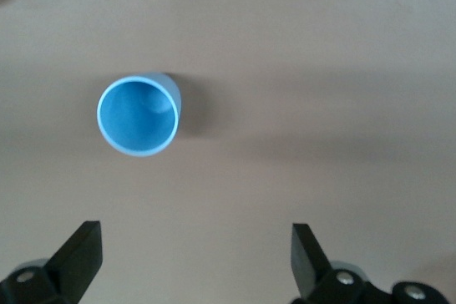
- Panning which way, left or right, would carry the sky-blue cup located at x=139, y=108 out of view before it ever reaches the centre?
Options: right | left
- right
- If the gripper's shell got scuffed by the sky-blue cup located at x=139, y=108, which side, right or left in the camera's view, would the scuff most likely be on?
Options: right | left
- left
